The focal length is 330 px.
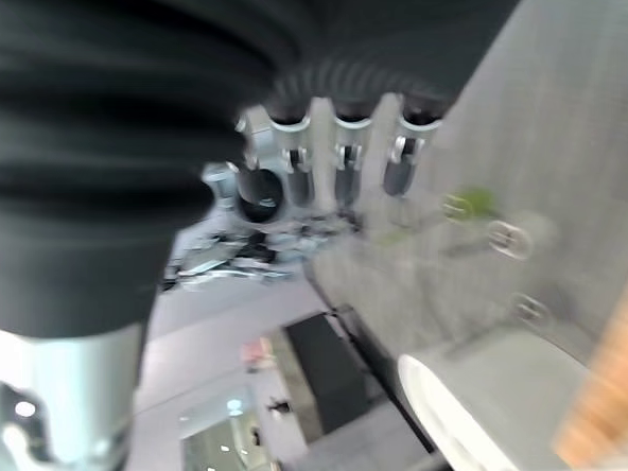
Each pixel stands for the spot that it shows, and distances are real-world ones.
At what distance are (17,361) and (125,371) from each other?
2.4cm

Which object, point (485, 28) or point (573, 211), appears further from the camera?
point (573, 211)

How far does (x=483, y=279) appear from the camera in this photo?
105.7cm

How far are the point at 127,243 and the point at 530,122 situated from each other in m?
0.92

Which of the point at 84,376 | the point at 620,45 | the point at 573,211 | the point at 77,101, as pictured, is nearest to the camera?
the point at 77,101

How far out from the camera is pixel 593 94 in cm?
65.0

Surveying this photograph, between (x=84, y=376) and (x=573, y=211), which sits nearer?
(x=84, y=376)

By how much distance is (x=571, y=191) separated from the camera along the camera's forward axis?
74.7cm

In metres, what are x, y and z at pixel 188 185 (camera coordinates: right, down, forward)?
(-0.032, -0.012, 0.082)

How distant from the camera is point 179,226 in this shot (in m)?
0.09

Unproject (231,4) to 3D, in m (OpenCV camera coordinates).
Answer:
(-0.013, -0.036, 0.052)

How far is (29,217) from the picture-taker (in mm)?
56

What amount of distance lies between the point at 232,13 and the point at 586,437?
550mm

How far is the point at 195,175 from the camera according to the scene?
8.2cm

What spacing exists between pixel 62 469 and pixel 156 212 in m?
0.09

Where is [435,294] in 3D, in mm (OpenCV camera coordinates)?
(482, 239, 1322)

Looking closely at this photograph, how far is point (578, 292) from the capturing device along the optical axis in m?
0.79

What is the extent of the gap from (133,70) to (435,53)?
0.212ft

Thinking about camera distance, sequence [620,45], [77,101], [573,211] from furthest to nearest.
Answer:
1. [573,211]
2. [620,45]
3. [77,101]

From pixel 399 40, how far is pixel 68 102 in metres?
0.06

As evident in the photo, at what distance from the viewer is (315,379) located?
73.31 inches

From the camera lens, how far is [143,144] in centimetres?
6.5
